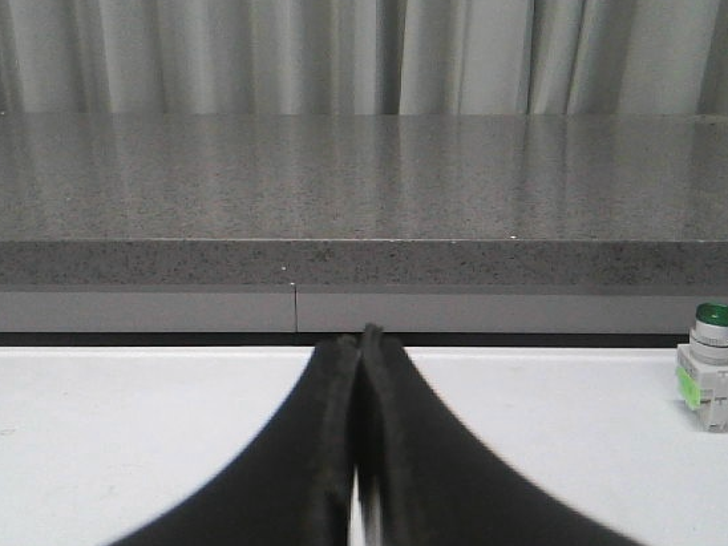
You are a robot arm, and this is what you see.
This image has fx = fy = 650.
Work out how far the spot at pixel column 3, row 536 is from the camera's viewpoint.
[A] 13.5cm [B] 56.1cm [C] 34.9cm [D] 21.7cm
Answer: C
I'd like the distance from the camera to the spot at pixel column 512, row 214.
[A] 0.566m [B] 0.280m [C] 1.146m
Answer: A
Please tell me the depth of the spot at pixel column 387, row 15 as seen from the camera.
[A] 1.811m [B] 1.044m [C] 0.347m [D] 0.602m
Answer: B
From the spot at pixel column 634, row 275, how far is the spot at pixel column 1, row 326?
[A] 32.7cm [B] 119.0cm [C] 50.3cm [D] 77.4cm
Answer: C
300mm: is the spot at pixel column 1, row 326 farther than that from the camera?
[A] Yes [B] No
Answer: A
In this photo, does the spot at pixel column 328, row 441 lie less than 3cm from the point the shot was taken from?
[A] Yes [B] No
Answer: B
